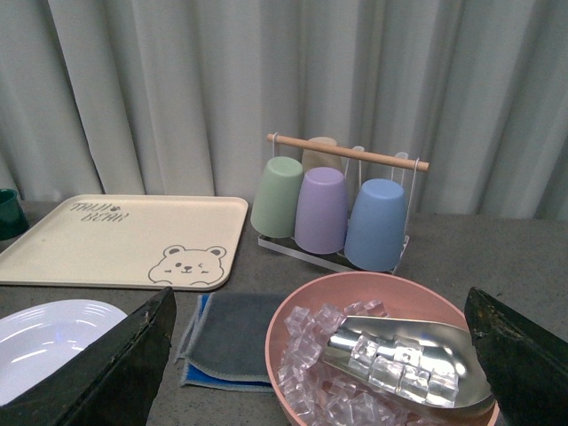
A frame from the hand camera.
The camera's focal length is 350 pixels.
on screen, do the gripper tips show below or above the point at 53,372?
In the image, the gripper tips are above the point at 53,372.

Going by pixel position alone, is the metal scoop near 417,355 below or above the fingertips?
The metal scoop near 417,355 appears below the fingertips in the image.

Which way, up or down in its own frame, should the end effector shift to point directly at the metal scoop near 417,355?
You'd move down.

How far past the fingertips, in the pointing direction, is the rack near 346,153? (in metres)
Roughly 0.419 m ahead of the tips.

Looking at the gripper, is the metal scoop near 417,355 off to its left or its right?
The answer is right.

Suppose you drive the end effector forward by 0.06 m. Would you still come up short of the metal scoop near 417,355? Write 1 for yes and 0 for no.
1

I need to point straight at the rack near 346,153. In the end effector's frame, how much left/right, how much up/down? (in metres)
The gripper should go 0.081 m right and 0.108 m down.

